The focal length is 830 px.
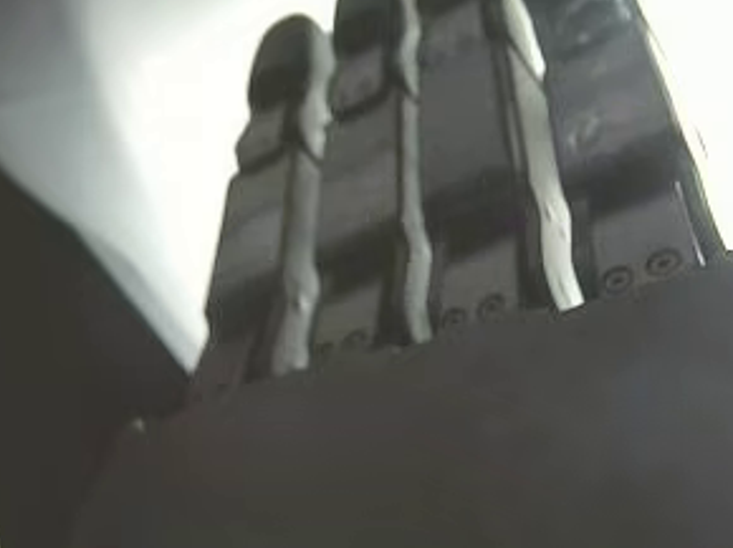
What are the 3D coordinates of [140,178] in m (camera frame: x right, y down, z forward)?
(-0.134, -0.057, 0.482)

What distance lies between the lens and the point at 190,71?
0.437m

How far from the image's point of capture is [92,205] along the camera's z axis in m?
0.503

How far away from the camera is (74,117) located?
1.560 feet

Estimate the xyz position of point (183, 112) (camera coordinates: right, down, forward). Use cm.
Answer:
(-10.2, -9.0, 45.1)

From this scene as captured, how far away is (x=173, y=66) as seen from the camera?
439 millimetres

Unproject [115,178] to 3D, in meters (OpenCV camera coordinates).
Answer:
(-0.151, -0.058, 0.487)

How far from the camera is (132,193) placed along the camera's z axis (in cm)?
48.9

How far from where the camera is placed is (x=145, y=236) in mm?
502

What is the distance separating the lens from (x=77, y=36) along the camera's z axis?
448 millimetres

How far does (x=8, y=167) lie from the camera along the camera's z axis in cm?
51.0

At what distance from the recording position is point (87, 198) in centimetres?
50.0
